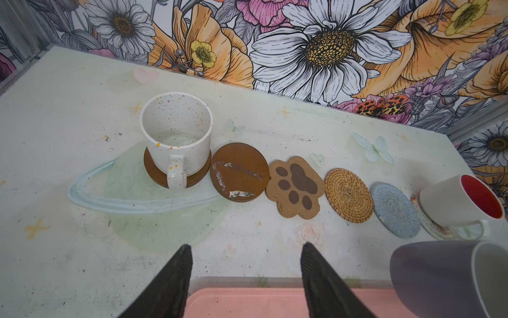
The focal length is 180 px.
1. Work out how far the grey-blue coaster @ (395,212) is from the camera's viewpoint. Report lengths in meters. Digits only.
0.367
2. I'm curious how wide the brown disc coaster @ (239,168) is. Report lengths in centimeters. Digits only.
10.7
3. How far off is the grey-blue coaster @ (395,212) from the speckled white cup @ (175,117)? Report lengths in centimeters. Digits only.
45.9
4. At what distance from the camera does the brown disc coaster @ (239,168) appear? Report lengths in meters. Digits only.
0.323
